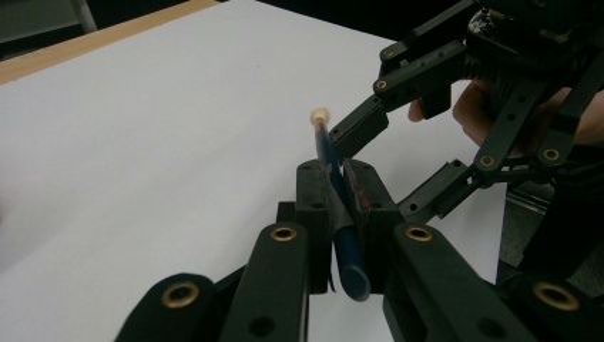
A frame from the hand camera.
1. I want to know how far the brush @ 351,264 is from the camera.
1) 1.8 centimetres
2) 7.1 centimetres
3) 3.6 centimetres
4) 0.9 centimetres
2
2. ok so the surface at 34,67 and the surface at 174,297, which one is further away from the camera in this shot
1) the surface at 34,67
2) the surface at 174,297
1
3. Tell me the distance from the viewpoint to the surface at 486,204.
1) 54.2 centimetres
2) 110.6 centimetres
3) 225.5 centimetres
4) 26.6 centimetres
4
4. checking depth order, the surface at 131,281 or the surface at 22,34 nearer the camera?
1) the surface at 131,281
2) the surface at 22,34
1
